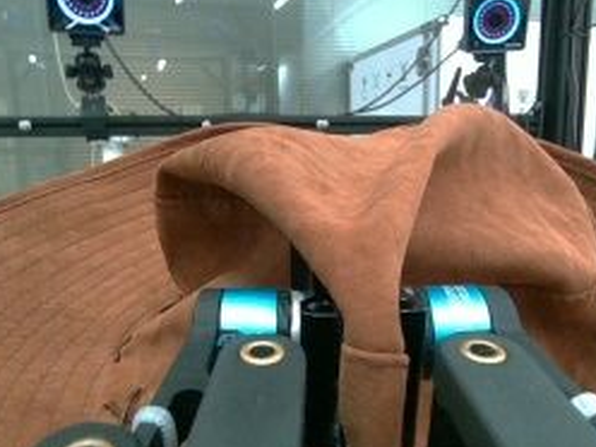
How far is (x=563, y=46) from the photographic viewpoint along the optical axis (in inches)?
50.54

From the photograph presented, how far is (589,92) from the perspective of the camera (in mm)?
1325

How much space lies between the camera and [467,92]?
4.136 feet

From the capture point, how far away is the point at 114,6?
875 millimetres

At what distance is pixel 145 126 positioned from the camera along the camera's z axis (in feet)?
3.429

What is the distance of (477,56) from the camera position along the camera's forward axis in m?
1.186

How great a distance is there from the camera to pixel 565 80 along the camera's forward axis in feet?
4.261

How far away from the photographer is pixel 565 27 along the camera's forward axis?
4.174 feet
